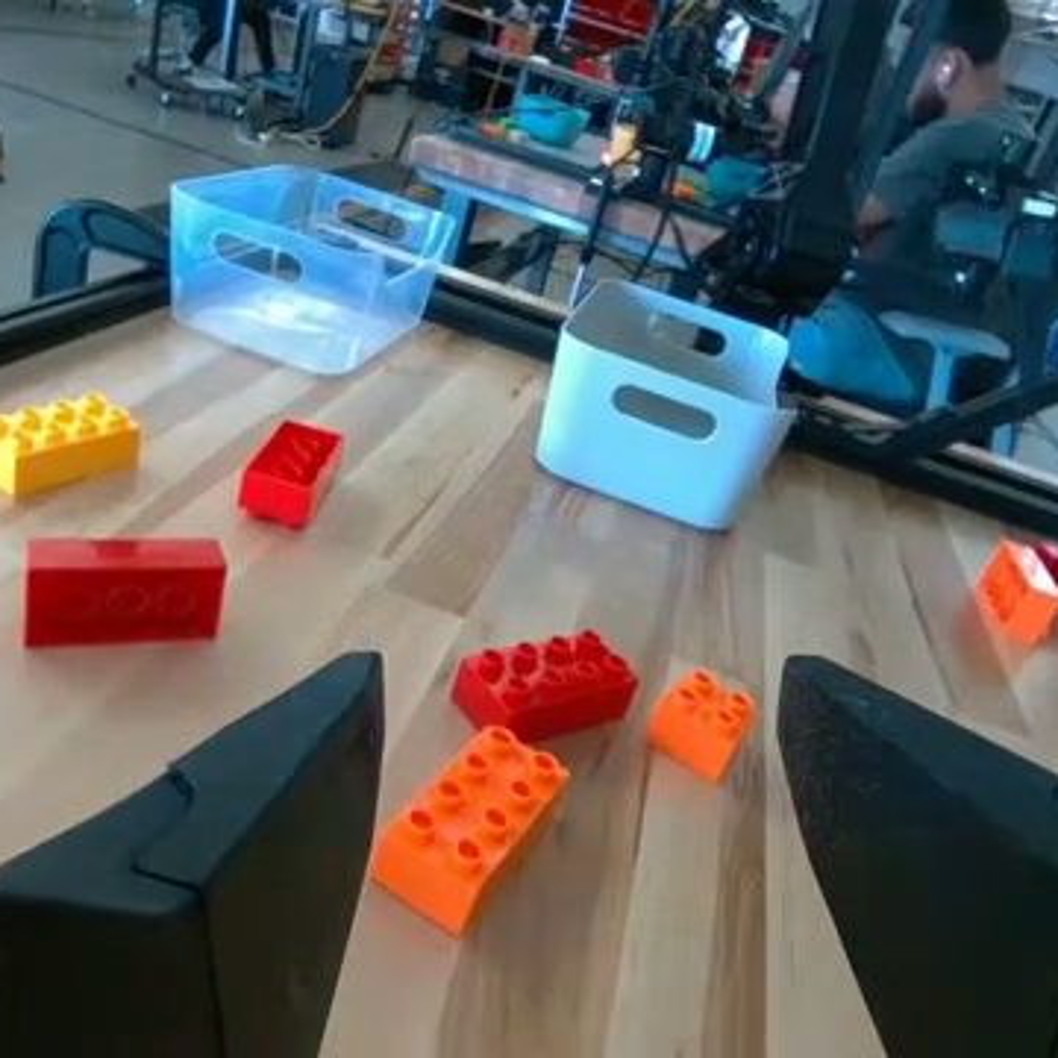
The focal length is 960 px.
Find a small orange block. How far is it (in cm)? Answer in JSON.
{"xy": [697, 715], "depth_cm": 35.3}
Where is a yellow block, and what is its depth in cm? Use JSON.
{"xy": [54, 442], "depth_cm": 39.5}
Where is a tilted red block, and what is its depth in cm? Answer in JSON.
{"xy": [289, 468], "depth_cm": 42.8}
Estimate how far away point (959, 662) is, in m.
0.490
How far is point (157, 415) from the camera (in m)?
0.480
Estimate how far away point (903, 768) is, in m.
0.082
